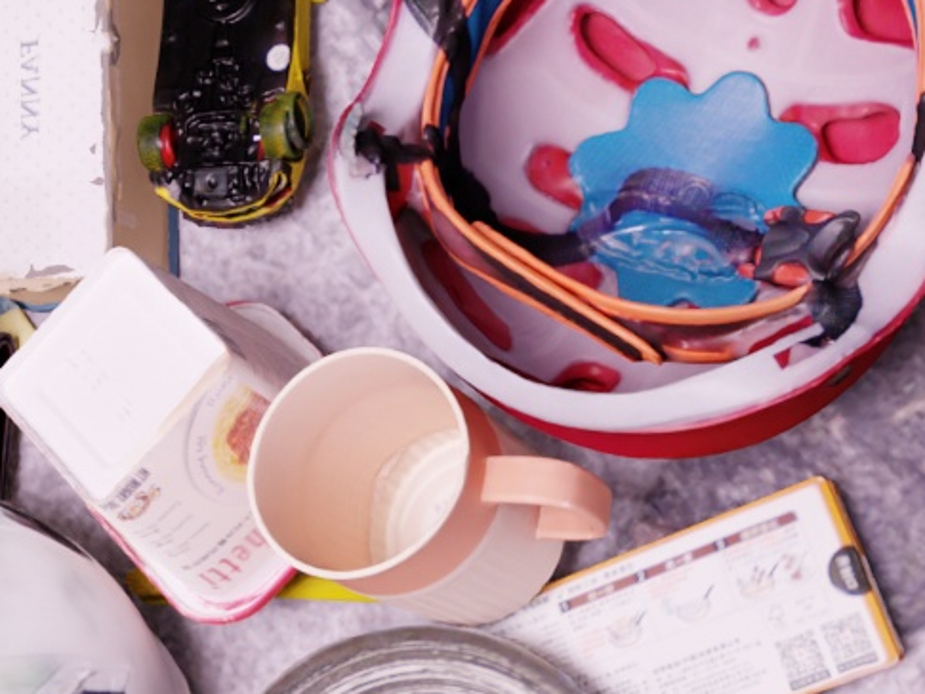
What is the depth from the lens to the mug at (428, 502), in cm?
63.3
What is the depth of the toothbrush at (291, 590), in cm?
72.5
